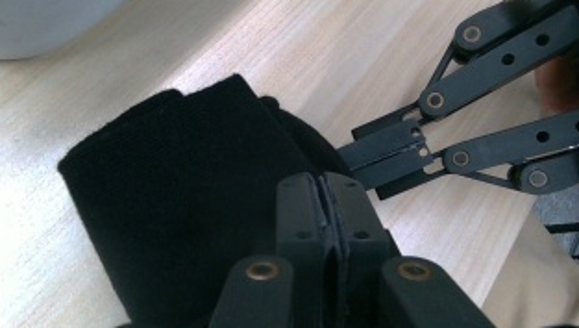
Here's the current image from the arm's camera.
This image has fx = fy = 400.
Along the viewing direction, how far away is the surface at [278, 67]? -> 162 mm
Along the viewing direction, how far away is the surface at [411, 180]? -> 136 mm
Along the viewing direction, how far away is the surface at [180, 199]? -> 94 mm
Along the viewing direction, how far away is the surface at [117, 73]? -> 138 mm
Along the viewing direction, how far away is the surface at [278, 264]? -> 70 mm
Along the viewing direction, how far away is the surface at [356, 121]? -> 172 mm
